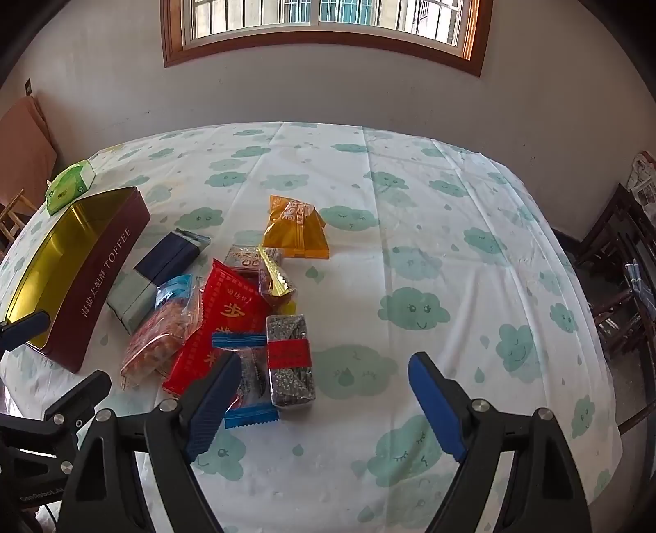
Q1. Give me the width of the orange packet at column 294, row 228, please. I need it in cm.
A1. I'd put it at 5.6 centimeters.

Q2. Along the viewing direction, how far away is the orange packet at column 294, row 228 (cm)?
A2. 23.7 centimeters, roughly.

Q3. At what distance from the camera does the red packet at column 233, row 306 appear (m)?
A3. It's roughly 0.177 meters from the lens.

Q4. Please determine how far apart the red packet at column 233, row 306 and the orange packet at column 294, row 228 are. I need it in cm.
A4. ~10.0 centimeters

